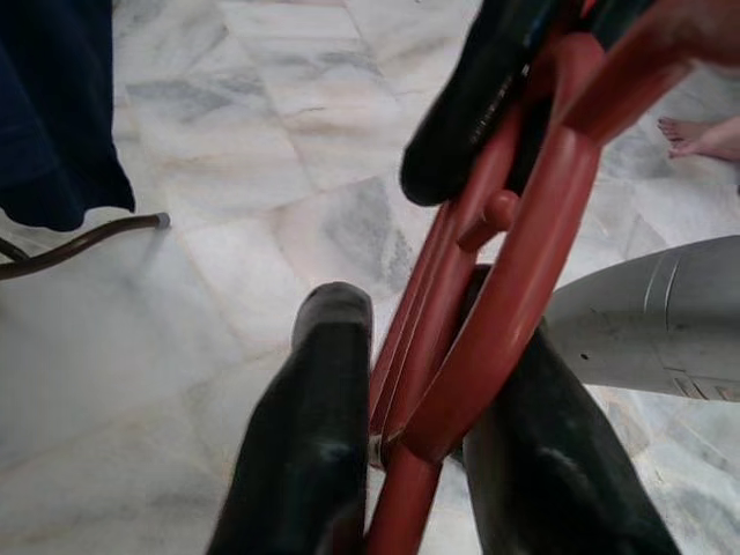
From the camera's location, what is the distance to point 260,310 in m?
0.808

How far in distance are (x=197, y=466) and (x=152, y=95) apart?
2.391 feet

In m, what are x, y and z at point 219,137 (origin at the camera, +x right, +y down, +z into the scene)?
(-0.312, -0.273, 0.947)

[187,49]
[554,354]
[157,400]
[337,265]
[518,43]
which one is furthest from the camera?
[187,49]

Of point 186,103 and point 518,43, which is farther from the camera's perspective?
point 186,103

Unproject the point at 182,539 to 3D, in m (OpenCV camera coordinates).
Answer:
(-0.265, 0.366, 0.646)

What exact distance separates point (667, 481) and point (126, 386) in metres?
0.994

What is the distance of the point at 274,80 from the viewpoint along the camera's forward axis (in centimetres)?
103.8

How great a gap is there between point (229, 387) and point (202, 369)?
53 millimetres

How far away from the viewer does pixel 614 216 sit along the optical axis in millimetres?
1128

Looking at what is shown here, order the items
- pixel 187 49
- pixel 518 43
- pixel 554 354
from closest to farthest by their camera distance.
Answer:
pixel 554 354 < pixel 518 43 < pixel 187 49

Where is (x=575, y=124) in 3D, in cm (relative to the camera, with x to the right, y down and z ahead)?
(2.7, -2.0, 6.4)

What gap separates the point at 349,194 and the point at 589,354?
0.683 metres

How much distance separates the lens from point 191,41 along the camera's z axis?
3.443ft

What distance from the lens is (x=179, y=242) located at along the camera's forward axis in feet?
2.748

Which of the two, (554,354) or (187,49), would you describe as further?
(187,49)

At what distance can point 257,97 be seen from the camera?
1007 mm

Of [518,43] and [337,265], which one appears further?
[337,265]

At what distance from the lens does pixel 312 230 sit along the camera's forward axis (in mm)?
891

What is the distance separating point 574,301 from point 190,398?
0.607 meters

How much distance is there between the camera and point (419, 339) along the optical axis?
7.8cm

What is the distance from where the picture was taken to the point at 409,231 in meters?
0.928

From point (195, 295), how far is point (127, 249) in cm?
14.9
